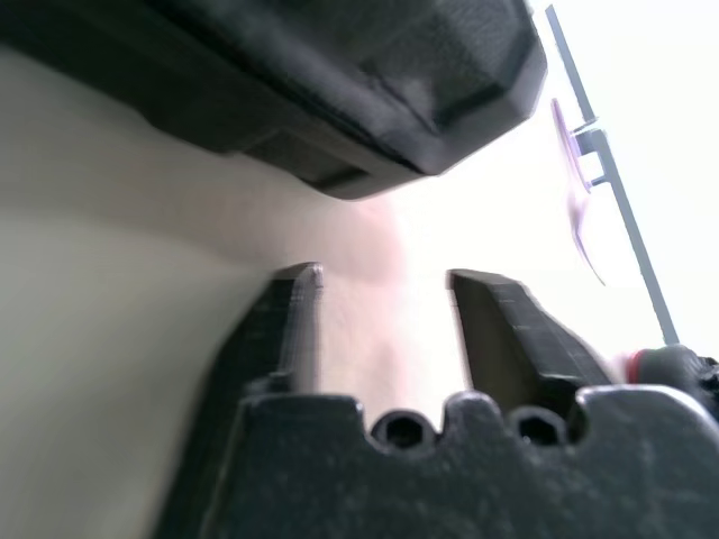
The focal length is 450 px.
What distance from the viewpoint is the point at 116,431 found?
2.88 inches

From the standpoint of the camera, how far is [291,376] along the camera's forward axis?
71mm

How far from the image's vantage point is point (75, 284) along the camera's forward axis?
7.5 cm

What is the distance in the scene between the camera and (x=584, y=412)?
0.061 meters

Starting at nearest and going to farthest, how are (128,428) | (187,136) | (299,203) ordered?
1. (128,428)
2. (187,136)
3. (299,203)

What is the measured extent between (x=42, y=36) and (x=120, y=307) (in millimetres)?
49

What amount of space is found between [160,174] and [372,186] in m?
0.055

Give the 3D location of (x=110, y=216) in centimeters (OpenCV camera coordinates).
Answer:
(-4.5, -0.9, 8.2)

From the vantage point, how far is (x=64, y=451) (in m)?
0.067

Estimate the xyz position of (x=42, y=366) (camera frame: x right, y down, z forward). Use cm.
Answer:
(-4.8, 1.6, 6.8)

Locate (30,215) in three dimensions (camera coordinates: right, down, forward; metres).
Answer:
(-0.053, -0.008, 0.072)

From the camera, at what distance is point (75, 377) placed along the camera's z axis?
2.79 inches

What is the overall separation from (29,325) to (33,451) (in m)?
0.019

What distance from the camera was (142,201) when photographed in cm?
8.6

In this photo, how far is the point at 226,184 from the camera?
4.05 inches

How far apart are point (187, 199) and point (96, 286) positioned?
2.6 centimetres

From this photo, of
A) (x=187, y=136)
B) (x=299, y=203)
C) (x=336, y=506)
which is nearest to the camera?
(x=336, y=506)

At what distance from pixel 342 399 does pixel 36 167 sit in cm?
6.4

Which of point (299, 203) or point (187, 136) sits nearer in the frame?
point (187, 136)

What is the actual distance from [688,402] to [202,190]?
9.5 cm

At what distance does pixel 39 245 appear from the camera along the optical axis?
0.237ft

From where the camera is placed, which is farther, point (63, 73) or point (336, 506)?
point (63, 73)
